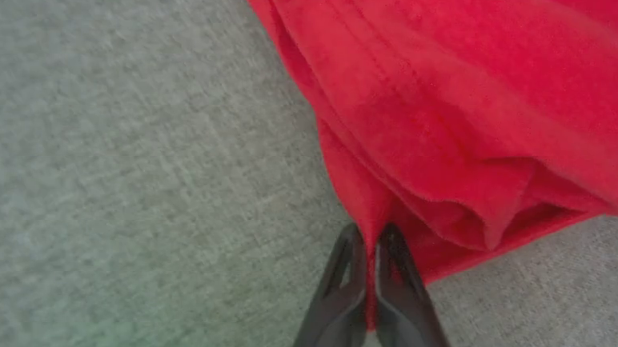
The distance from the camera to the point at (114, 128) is 10.5 cm.
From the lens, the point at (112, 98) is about 10.7 cm away.
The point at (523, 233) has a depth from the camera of 10.2 cm.
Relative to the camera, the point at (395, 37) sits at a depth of 10.1 cm.
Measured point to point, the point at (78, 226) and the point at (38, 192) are 1.2 cm apart.
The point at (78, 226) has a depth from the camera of 10.2 cm.
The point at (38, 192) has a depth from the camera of 10.3 cm.
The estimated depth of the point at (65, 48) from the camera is 10.9 cm.
